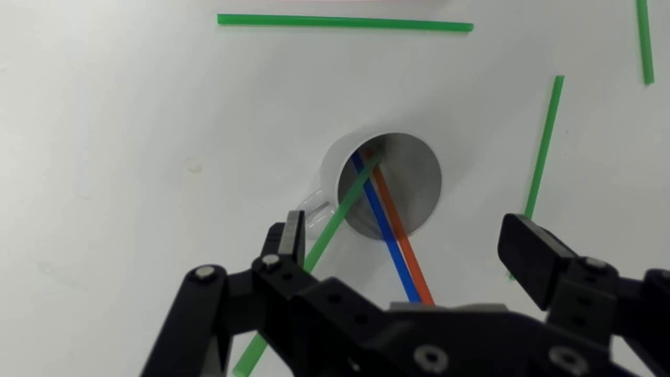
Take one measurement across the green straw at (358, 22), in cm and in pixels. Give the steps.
Physical span ≈ 25.4 cm
Endpoints: (217, 19), (473, 26)
Span in pixels = √((473 − 217)² + (26 − 19)²) = 256 px
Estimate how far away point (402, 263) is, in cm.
27.1
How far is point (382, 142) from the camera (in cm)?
34.7
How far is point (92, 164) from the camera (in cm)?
31.3
